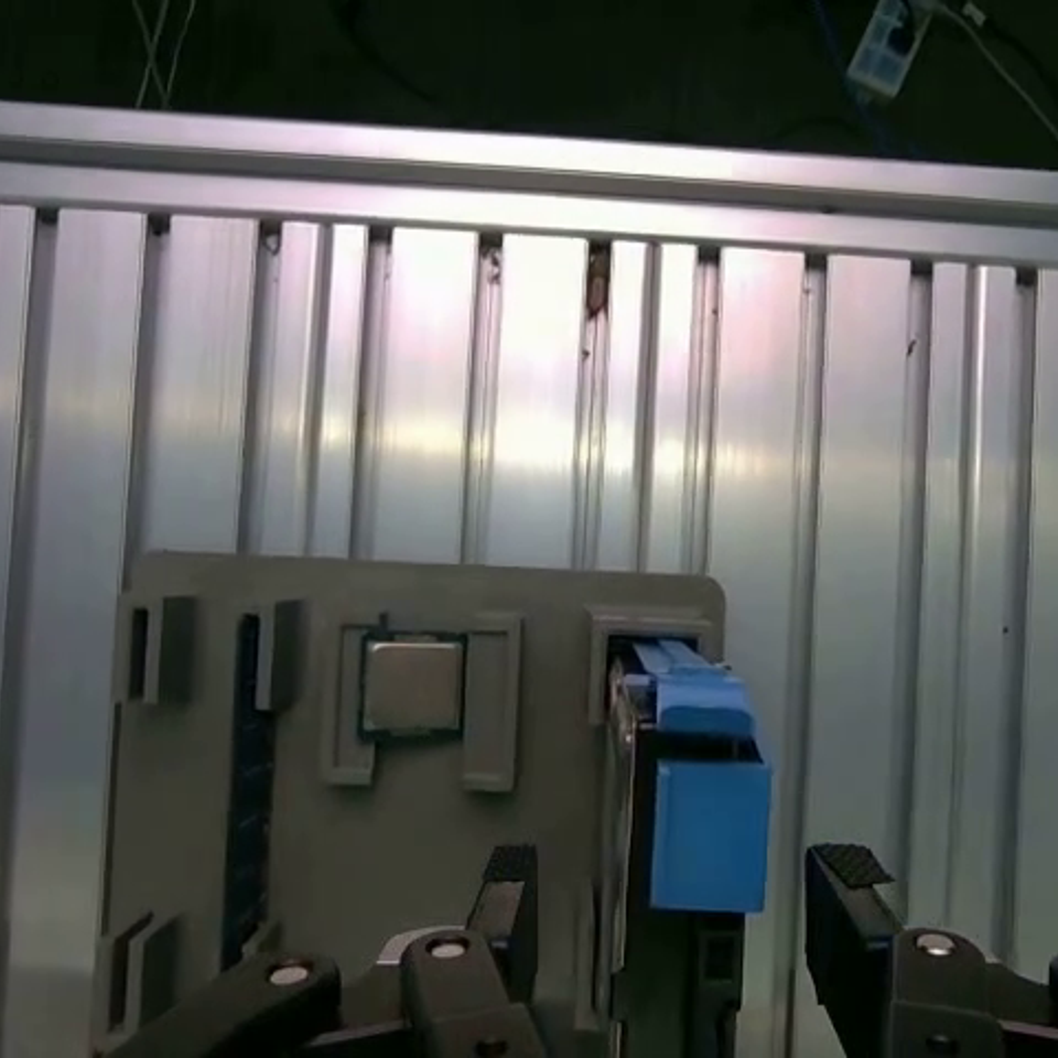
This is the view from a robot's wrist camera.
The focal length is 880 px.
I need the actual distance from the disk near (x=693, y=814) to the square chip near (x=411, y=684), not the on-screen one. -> 16.3 centimetres
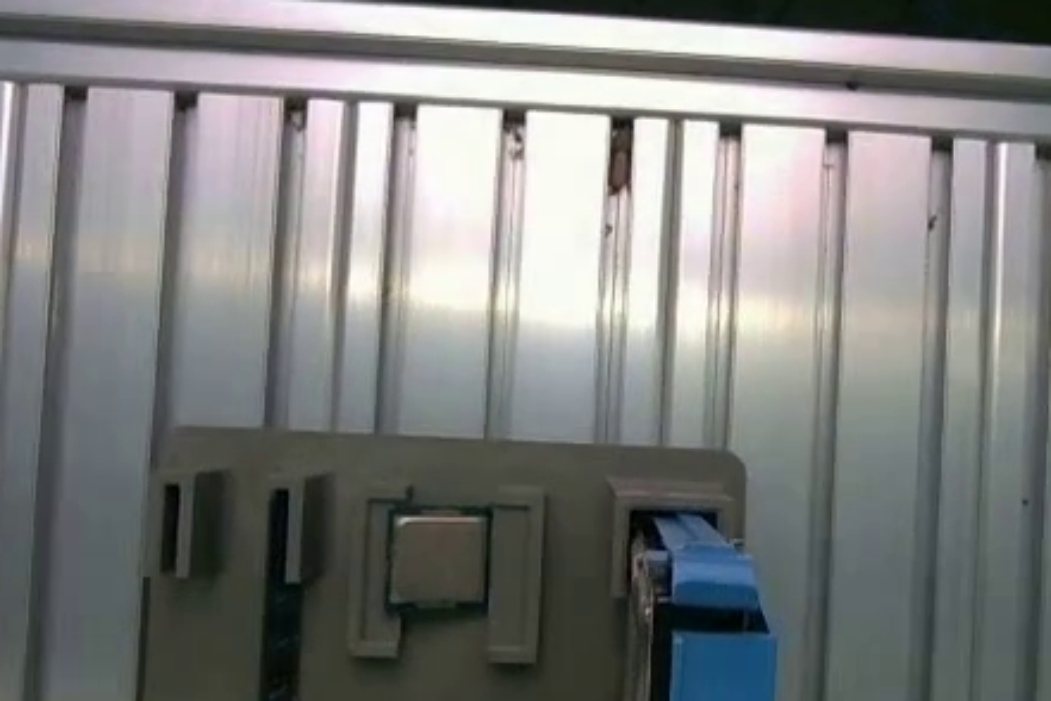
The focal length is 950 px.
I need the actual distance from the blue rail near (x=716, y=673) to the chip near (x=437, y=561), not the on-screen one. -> 16.4 centimetres
